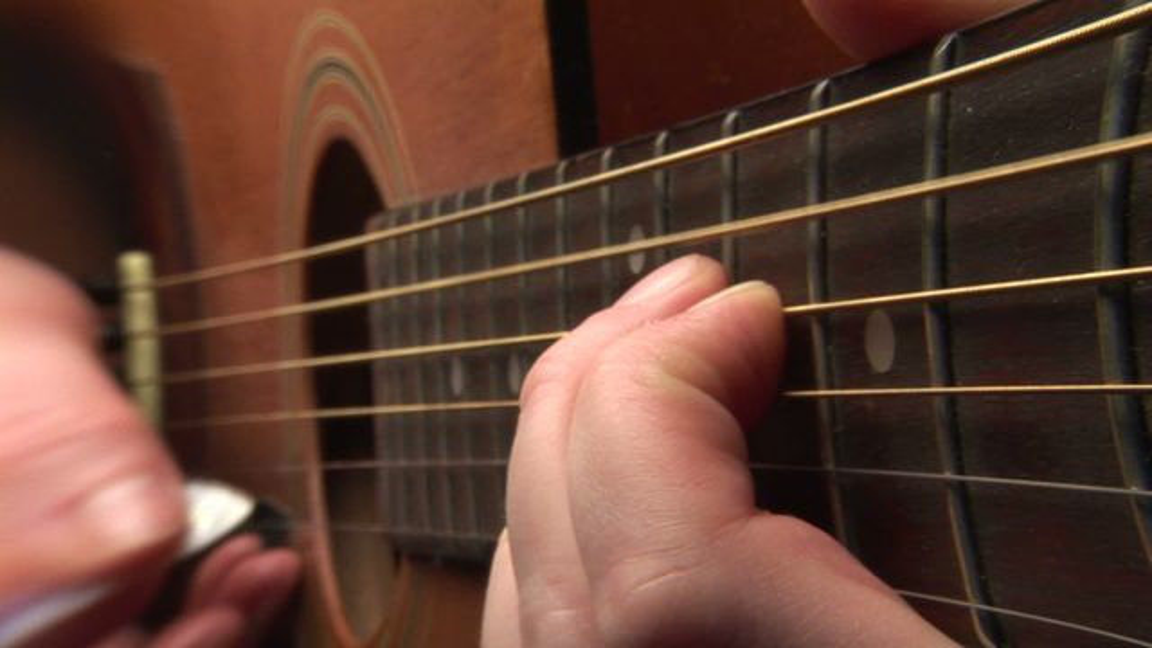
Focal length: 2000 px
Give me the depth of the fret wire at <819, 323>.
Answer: 24.6 cm
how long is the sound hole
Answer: 8.9 cm
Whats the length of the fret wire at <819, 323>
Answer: 5.7 cm
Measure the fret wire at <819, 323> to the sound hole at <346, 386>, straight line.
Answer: 14.2 cm
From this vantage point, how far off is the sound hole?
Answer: 36.8 cm
